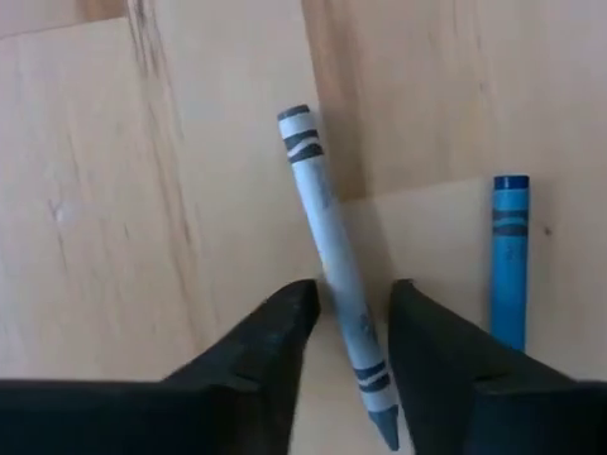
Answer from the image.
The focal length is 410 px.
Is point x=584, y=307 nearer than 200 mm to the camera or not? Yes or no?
Yes.
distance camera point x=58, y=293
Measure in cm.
8.5 cm.
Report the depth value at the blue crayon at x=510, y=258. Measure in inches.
3.3 in.
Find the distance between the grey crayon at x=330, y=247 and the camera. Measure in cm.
8.2 cm.
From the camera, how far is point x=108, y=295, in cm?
8.6 cm.
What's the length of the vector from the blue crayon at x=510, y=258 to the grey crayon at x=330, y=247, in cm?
3.7 cm.
